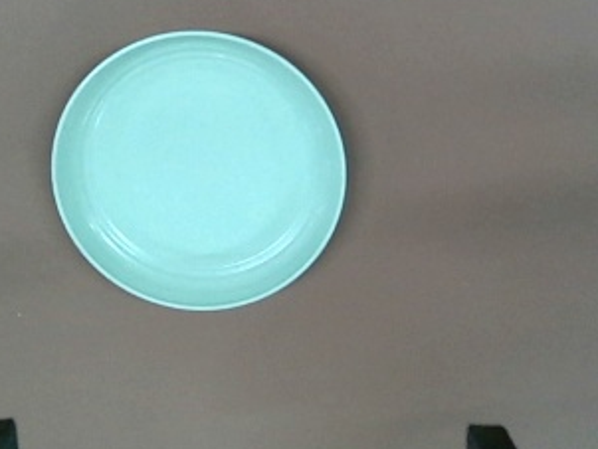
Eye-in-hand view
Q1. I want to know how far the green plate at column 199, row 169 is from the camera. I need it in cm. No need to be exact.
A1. 54 cm

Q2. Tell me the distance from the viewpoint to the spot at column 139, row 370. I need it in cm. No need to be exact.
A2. 60 cm

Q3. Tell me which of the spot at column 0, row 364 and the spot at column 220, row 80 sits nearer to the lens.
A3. the spot at column 220, row 80

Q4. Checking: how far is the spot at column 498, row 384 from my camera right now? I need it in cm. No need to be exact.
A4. 61 cm

